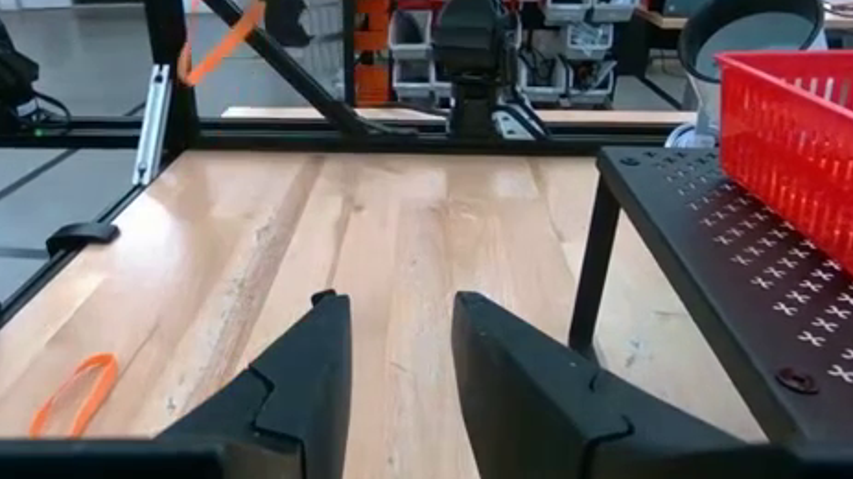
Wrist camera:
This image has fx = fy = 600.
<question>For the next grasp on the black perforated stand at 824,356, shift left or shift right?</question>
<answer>Right.</answer>
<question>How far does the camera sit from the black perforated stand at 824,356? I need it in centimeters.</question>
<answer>17.6 centimeters.</answer>
